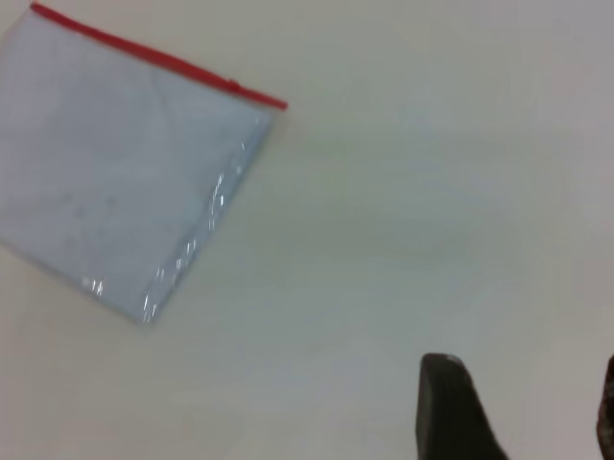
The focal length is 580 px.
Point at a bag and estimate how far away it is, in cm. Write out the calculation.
Pixel: (126, 181)
Endpoints: (36, 262), (157, 51)
Size in the image = √((157 - 36)² + (262 - 51)²) = 243 px
Actual size ≈ 23.7 cm
Distance = focal length · actual size / size in the image = 580 · 23.7 / 243 = 56.6 cm
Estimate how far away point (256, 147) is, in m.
0.541
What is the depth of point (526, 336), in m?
0.460
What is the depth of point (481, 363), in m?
0.454
